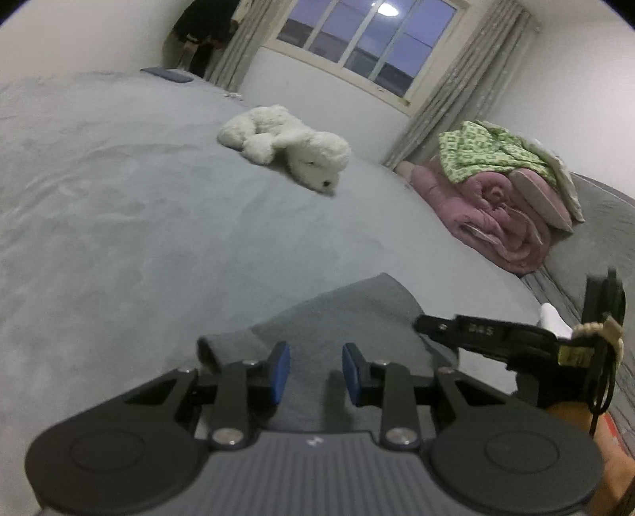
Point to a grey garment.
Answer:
[349, 317]

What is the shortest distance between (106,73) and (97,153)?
913mm

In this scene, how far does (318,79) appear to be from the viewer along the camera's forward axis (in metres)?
2.059

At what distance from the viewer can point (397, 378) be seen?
3.61 inches

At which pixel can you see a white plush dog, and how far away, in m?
[285, 145], 0.525 m

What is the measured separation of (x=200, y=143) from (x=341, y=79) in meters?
2.161

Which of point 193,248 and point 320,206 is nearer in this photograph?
point 193,248

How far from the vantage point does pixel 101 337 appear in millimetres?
146

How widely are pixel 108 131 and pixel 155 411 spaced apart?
0.498 m

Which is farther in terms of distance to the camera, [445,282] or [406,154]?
[406,154]

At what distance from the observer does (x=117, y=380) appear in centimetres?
13.4

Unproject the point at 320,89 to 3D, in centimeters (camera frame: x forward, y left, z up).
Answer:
(210.2, -4.9, 157.0)

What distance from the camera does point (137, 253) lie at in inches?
8.38

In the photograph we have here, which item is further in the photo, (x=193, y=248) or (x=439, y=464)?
(x=193, y=248)

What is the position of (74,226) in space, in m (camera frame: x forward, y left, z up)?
(0.192, 0.207, 0.046)

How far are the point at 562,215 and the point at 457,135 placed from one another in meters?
0.590

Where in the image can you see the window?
(369, 43)

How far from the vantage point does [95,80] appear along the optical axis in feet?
1.916

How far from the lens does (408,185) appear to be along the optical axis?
52.43 inches

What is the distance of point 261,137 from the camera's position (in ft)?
1.741
